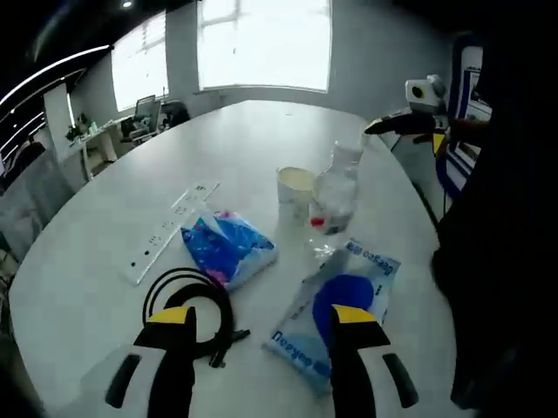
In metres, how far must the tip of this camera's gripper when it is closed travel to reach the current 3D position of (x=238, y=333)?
0.124

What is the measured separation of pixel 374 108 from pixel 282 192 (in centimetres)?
202.9

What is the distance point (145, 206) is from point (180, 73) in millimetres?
2939

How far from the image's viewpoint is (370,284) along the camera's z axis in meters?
0.238

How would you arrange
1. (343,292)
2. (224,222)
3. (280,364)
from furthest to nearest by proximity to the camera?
(224,222) > (343,292) > (280,364)

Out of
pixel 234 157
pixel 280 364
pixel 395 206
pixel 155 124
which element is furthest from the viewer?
pixel 155 124

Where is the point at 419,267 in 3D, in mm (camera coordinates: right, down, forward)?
(294, 93, 264)

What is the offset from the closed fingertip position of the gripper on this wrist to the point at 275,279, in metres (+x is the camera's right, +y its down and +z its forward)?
(0.012, 0.037, 0.140)

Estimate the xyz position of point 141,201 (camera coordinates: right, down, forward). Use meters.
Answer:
(-0.333, -0.048, 0.398)

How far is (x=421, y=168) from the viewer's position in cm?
171.0

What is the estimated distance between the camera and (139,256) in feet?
0.923

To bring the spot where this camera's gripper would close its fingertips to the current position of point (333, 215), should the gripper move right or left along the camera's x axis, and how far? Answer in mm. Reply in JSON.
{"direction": "right", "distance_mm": 78}

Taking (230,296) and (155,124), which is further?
(155,124)

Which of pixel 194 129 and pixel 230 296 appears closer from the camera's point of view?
pixel 230 296

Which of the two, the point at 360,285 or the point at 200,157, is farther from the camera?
the point at 200,157

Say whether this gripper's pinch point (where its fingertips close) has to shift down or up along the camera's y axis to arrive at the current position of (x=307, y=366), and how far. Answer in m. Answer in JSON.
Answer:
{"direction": "down", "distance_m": 0.120}

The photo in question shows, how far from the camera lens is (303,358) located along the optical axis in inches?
6.72

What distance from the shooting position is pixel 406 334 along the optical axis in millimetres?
181

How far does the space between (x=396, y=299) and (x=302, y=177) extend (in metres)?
0.267

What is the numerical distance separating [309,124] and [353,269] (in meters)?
0.842

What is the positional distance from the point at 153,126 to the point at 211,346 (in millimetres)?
2589

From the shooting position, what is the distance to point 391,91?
50.05 inches

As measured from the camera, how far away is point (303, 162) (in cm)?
52.3

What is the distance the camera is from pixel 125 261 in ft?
0.884

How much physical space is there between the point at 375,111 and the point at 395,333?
214.2cm

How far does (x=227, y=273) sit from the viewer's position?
23.9cm

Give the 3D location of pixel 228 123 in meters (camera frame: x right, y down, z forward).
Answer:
(-0.217, -0.517, 0.874)
